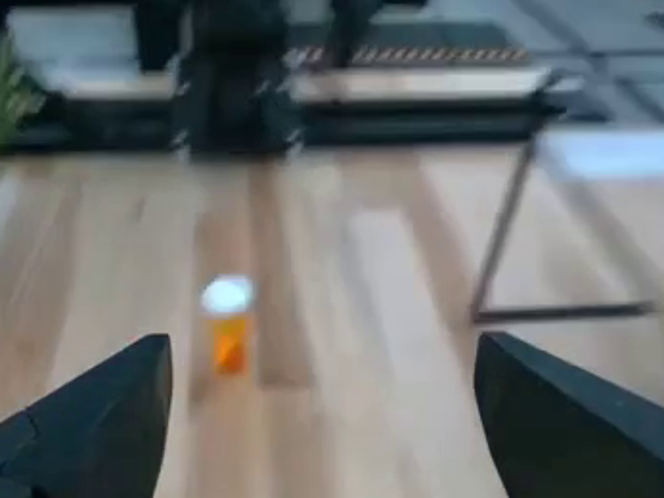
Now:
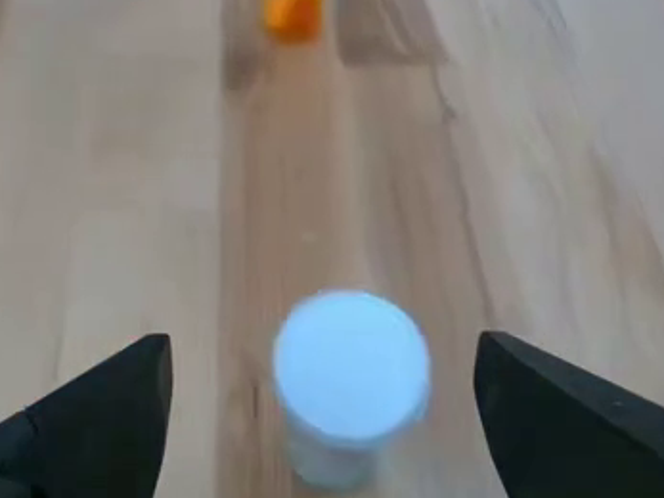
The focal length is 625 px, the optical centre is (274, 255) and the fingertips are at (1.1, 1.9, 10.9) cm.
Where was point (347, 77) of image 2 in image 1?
[260, 396]
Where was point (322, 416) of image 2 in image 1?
out of view
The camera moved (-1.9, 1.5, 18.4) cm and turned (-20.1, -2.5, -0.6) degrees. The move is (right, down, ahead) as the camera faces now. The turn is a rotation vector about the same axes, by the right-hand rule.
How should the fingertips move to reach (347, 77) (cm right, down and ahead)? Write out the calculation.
Same point in image 1: (260, 396)
Lens distortion: small
Corrected for the turn = (260, 396) rotated by (20.1, 2.5, 0.6) degrees = (287, 174)
Shift in y = 174 - 77 = 97 px
Pixels from centre = 174 - 255 = -81 px
Depth = (focal length · move down - pixels from centre · move ahead) / shift = (625 · 1.5 - (-81) · 18.4) / 97 = (937.5 - (-1490.4)) / 97 = 2427.9 / 97 = 25.0 cm
Right of the camera = (x - centre x) · depth / focal length = (347 - 274) · 25.0 / 625 = 2.9 cm
Down from the camera = (y - centre y) · depth / focal length = (77 - 255) · 25.0 / 625 = -7.1 cm
Offset = (right, down, depth) - fingertips = (2.9, -7.1, 25.0) - (1.1, 1.9, 10.9) = (1.8, -9.0, 14.1) cm
If I closed now, would that point be between the fingertips? no
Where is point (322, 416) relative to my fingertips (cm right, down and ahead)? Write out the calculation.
Same point in image 1: out of view, so can't triangulate
Depth by eye ≈ 10.0 cm
Right of the camera = (x - centre x) · depth / focal length = (322 - 274) · 10.0 / 625 = 0.8 cm
Down from the camera = (y - centre y) · depth / focal length = (416 - 255) · 10.0 / 625 = 2.6 cm
Offset = (right, down, depth) - fingertips = (0.8, 2.6, 10.0) - (1.1, 1.9, 10.9) = (-0.3, 0.7, -0.9) cm
If I closed now, would that point be between the fingertips? yes
